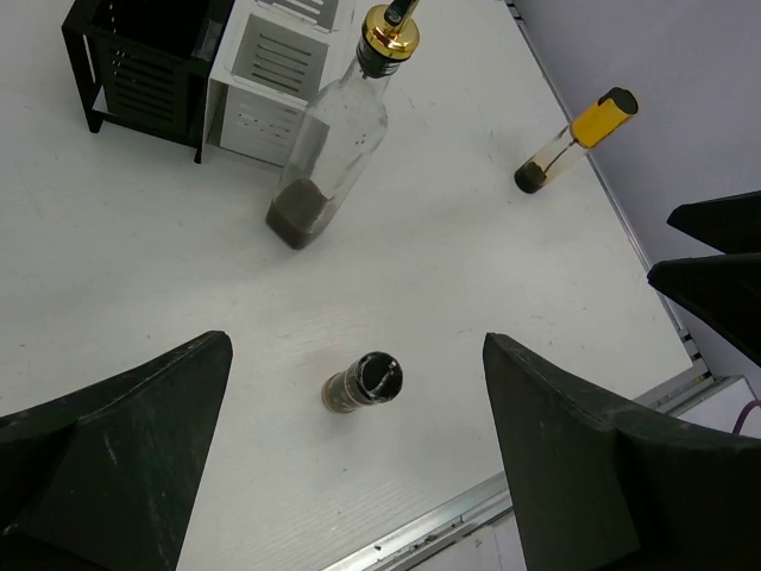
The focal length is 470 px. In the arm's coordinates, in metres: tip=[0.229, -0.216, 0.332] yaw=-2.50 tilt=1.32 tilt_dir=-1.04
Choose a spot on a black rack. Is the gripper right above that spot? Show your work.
Black rack: at (146, 52)
Going straight down, the gripper lands at: (231, 437)
Offset right in the image ≈ -0.117 m
Offset up in the image ≈ 0.275 m
Image right, in the arm's axes = (cos(yaw), sin(yaw)) = (cos(-2.50), sin(-2.50)) = (-0.801, -0.598)
Image up, in the arm's axes = (-sin(yaw), cos(yaw)) = (0.598, -0.801)
Move = offset right · image right + offset up · image up = -0.117 · (-0.801, -0.598) + 0.275 · (0.598, -0.801) = (0.258, -0.150) m
Goal = tip + move = (0.229, -0.216) + (0.258, -0.150) = (0.487, -0.366) m
Distance to move = √(0.258² + (-0.150)²) = 0.298 m
Lined up (within 0.02 m)? 0.298 ≥ 0.02, so no
